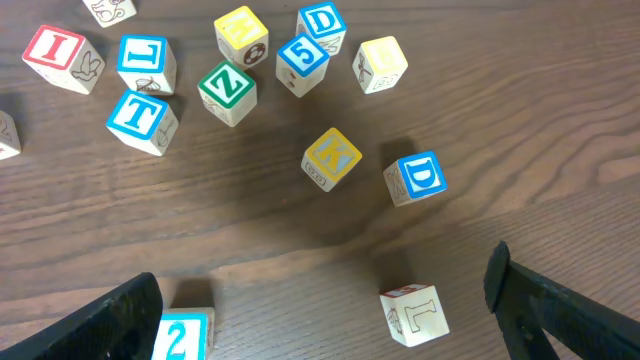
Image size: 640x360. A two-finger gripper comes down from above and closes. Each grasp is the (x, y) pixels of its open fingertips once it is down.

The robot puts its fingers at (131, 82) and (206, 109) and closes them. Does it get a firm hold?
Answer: No

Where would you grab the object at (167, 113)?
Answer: [[106, 113], [193, 145]]

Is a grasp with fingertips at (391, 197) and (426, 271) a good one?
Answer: No

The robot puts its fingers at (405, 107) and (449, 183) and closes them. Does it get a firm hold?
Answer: No

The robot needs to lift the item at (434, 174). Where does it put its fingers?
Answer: [[389, 141], [429, 225]]

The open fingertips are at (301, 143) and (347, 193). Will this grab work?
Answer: Yes

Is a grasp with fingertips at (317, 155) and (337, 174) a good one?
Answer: No

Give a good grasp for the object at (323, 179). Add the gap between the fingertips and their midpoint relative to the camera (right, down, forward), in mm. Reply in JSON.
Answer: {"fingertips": [[303, 141], [352, 189]], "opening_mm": 53, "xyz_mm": [8, -10, 247]}

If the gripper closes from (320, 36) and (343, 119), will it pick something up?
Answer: No

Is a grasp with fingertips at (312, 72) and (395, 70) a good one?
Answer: No

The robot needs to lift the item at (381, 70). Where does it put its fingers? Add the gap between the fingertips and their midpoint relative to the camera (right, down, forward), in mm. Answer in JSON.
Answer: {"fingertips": [[338, 83], [408, 59]], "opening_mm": 72, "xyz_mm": [50, -92, 278]}

